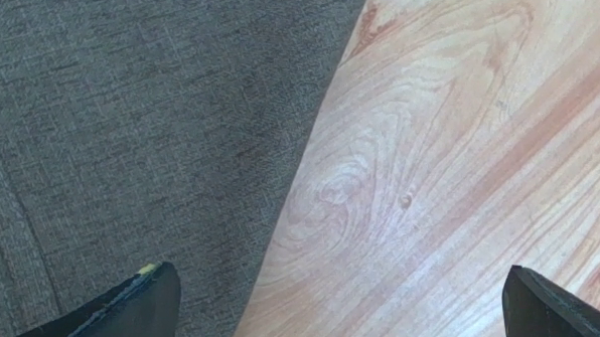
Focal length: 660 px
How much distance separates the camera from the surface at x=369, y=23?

Roughly 0.256 meters

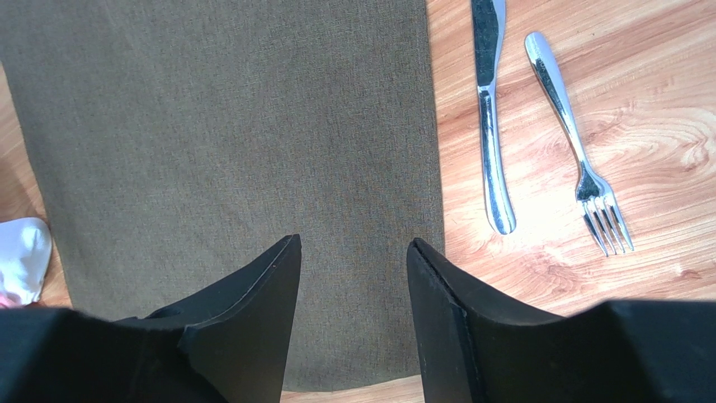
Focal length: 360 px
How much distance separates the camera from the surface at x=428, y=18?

Roughly 0.270 meters

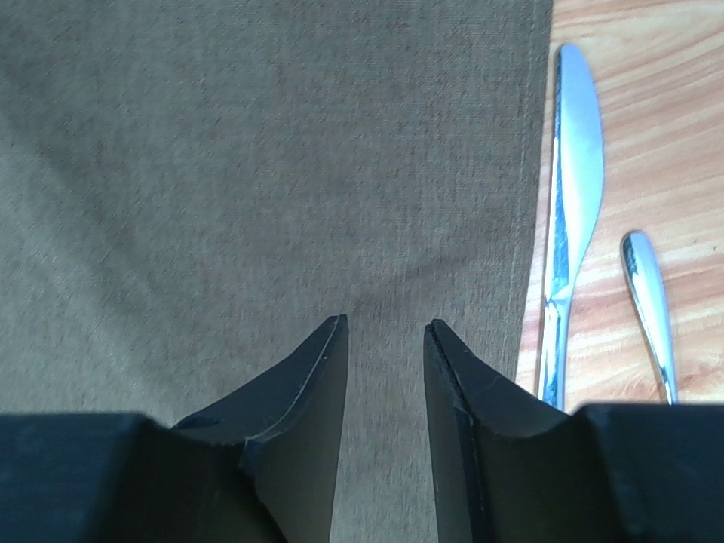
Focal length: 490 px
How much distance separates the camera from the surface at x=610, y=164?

Roughly 0.210 meters

